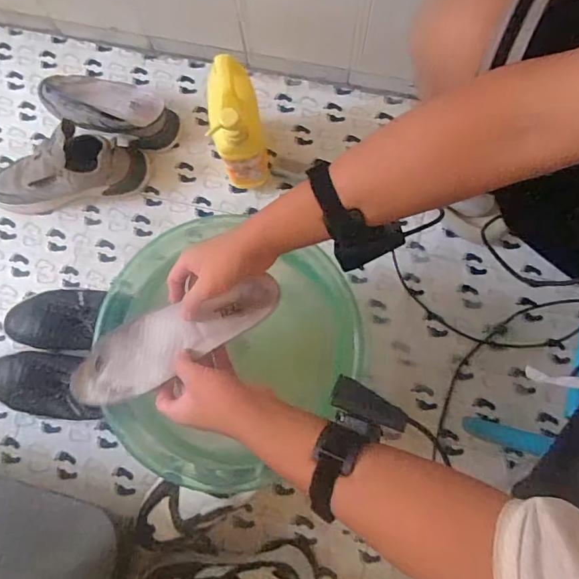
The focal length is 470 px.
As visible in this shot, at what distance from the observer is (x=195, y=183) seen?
0.86 m

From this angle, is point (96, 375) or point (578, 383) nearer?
point (578, 383)

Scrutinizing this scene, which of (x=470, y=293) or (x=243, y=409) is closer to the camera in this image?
(x=243, y=409)

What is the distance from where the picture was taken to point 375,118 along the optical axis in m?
0.88

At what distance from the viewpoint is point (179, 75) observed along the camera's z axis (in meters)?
0.90

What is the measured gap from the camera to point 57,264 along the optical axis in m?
0.85

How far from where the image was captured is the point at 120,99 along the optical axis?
30.79 inches

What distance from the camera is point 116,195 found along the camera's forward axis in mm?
869

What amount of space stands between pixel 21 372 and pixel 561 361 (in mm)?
868

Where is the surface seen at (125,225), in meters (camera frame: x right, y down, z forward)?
(-0.303, -0.121, 0.861)

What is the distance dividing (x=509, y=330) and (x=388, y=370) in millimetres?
213

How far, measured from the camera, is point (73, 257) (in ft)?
2.80

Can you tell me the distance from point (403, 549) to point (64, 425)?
65.0cm

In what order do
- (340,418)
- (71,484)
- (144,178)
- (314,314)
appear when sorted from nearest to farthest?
(340,418), (314,314), (71,484), (144,178)

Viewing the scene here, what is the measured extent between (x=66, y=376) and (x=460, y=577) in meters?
0.63

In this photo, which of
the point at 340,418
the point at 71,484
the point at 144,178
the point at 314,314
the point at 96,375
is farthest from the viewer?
the point at 144,178

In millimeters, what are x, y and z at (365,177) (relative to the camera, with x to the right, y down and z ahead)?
(62, -93, 380)

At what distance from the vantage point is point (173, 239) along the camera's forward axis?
611 mm

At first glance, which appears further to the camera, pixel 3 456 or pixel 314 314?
pixel 3 456

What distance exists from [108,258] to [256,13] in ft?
1.64

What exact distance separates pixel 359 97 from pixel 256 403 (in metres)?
0.67

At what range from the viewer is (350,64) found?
84.3 cm

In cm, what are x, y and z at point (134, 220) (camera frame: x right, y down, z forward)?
(-28.8, -13.0, 86.2)
